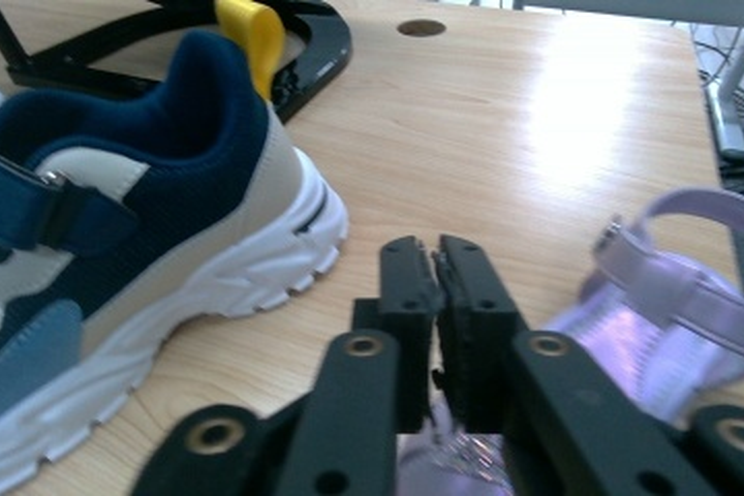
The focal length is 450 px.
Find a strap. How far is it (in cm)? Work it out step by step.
Position in the image: (27, 209)
Opposite edges: (1, 247), (46, 175)
Apparent size = √((46 − 1)² + (247 − 175)²) = 85 px
Real size ≈ 2.3 cm
Depth = focal length × real size ÷ apparent size = 450 × 2.3 ÷ 85 = 12.2 cm
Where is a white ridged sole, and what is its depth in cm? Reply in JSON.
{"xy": [242, 284], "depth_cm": 19.2}
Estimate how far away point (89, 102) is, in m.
0.175
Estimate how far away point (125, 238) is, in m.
0.148
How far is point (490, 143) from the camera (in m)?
0.302
